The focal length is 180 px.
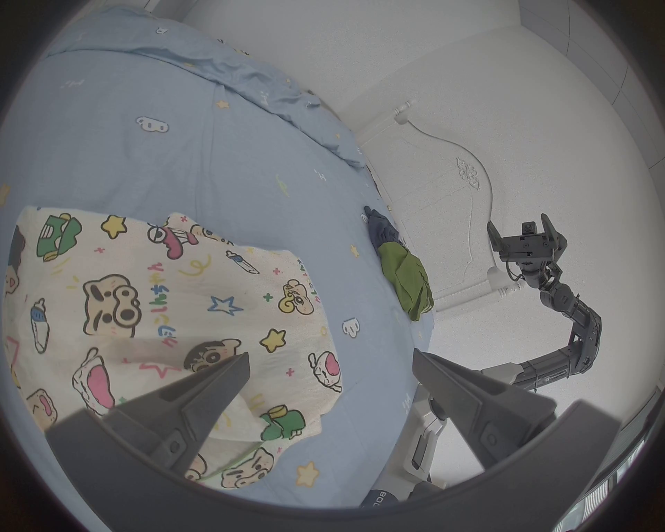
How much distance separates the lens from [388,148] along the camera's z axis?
110.4 cm

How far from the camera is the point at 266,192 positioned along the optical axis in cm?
27.9

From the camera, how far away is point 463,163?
2.752ft

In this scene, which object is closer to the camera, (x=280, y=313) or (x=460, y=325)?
(x=280, y=313)

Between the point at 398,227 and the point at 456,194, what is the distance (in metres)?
0.414

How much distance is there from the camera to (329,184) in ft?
1.670

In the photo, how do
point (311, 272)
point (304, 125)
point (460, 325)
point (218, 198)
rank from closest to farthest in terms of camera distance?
point (218, 198) → point (311, 272) → point (304, 125) → point (460, 325)

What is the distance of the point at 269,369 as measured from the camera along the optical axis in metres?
0.131

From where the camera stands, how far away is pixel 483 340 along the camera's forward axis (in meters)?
0.714

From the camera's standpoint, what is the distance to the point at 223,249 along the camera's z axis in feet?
0.509

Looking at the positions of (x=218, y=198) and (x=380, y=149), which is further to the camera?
(x=380, y=149)

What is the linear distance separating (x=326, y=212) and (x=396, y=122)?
48.14 inches

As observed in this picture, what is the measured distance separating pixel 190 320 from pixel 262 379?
0.072m

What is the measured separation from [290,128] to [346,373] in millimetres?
647

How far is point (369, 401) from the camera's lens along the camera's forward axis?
266 mm

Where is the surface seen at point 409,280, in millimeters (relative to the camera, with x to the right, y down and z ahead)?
(260, 48, 571)

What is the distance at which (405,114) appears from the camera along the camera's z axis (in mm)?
1010

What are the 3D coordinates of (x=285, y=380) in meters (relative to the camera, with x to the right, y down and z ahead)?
(-0.041, 0.101, 0.139)

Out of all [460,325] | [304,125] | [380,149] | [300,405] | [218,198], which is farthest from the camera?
[380,149]

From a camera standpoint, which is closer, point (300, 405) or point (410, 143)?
point (300, 405)

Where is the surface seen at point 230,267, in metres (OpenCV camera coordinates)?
(-0.091, 0.001, 0.148)

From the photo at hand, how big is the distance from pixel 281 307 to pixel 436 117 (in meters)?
1.488

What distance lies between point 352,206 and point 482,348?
0.943 m
